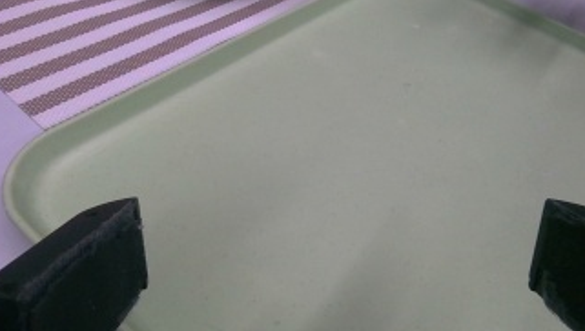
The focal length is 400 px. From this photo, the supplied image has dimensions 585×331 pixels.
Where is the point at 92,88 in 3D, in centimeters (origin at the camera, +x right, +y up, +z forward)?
(-10.6, 4.1, 21.2)

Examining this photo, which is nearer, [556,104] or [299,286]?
[299,286]

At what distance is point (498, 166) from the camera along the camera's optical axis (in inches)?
8.51

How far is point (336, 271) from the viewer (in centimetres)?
15.9

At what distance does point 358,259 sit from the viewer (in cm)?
16.5

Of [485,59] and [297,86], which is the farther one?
[485,59]

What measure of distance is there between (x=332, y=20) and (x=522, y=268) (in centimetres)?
20.4

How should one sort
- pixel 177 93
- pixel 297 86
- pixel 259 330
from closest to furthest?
pixel 259 330 → pixel 177 93 → pixel 297 86

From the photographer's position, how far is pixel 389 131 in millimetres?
221

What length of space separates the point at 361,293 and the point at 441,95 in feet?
0.497

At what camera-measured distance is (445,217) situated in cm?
18.7

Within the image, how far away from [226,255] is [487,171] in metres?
0.147

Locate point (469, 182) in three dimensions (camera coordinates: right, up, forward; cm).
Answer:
(9.3, -0.9, 20.4)

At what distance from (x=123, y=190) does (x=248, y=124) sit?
0.070 metres

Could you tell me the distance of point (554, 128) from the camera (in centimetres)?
24.8

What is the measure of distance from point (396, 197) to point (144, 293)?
0.119 meters

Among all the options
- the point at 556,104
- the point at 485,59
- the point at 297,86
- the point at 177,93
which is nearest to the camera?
the point at 177,93

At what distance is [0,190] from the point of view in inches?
6.53

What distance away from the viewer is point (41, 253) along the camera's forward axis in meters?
0.064

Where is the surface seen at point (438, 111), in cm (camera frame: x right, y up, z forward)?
(8.9, 3.2, 23.9)

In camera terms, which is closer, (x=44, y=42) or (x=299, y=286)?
(x=299, y=286)

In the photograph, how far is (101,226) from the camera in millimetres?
74

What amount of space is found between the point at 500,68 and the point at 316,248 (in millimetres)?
212
